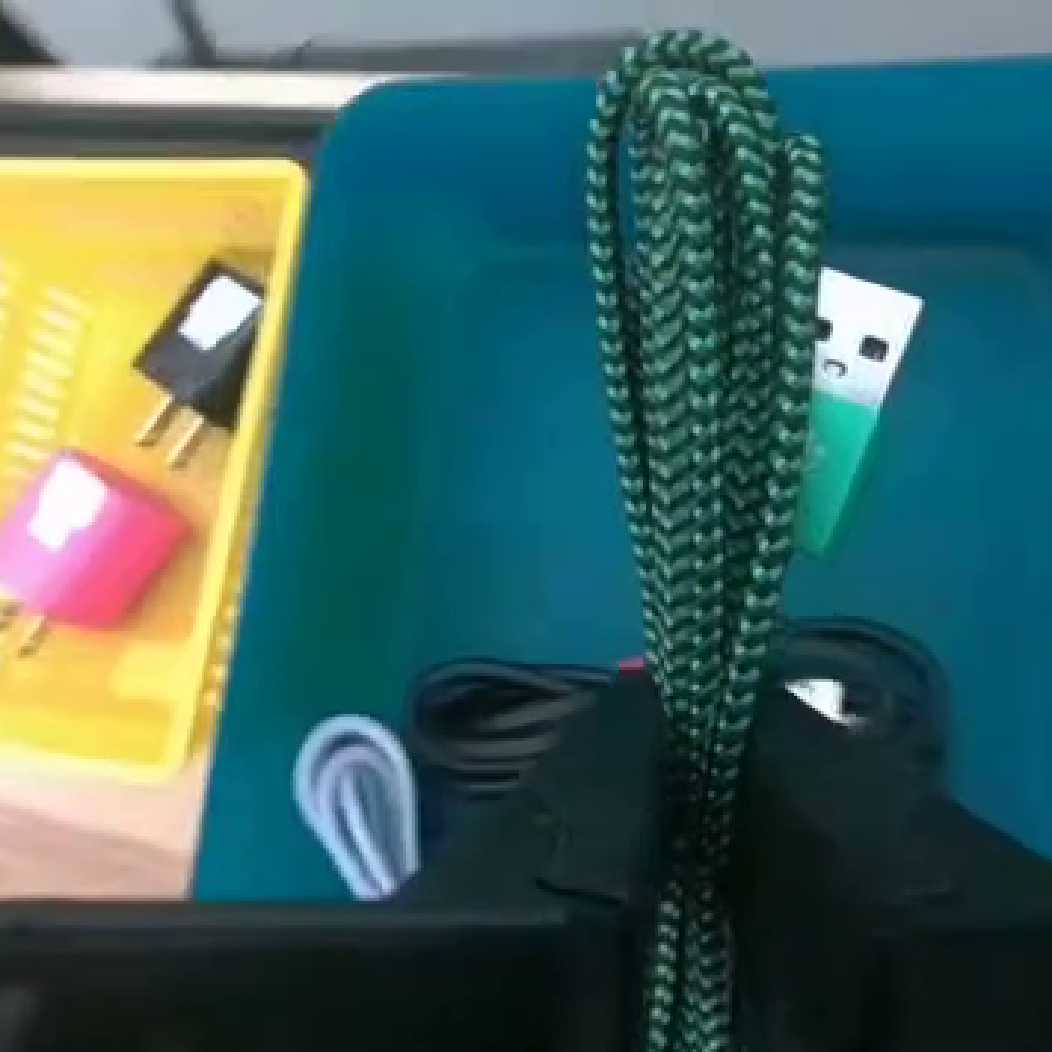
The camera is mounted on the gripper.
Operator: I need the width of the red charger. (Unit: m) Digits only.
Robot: 0.041
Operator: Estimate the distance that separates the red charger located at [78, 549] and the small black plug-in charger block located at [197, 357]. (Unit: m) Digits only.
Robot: 0.060
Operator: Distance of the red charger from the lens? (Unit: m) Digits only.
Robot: 0.256
